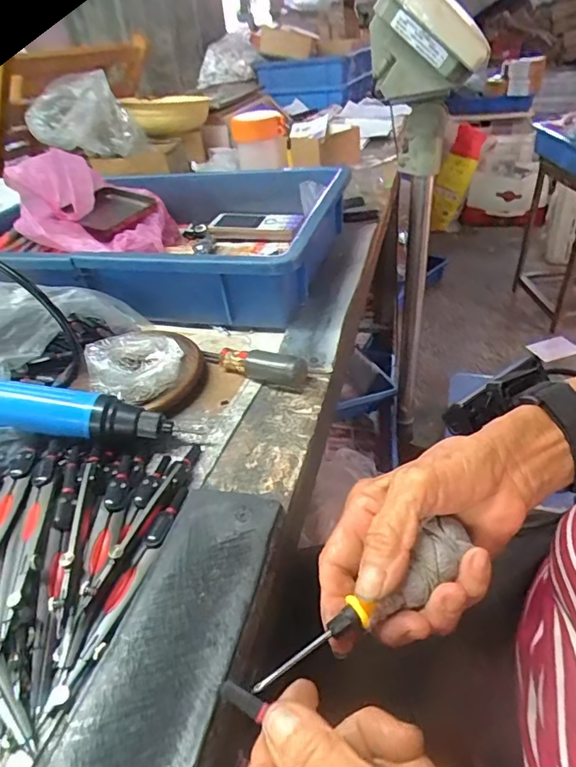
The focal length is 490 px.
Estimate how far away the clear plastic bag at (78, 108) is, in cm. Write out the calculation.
Edge pixels: (27, 128), (141, 128)
Actual size ~ 19.4 cm
Size in the image = 141 - 27 = 114 px
Depth = focal length * actual size / size in the image = 490 * 19.4 / 114 = 83.4 cm
